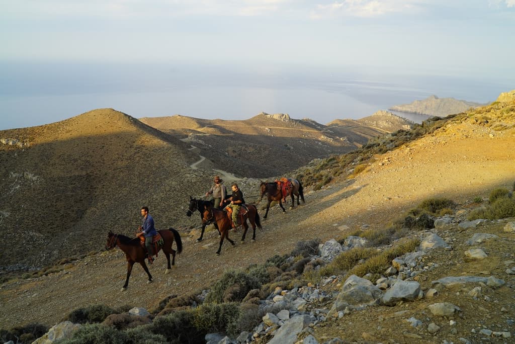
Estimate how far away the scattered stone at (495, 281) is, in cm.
487.5
